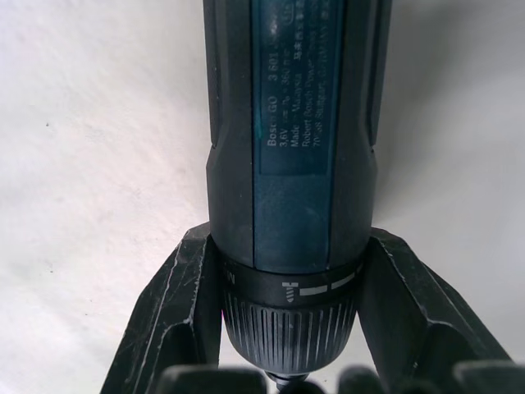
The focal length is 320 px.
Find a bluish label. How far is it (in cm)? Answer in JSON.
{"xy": [298, 41], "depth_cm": 5.6}
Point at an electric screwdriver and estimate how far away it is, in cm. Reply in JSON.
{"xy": [296, 66], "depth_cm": 5.6}
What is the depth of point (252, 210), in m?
0.066
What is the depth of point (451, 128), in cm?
8.7
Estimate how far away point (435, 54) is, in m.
0.079
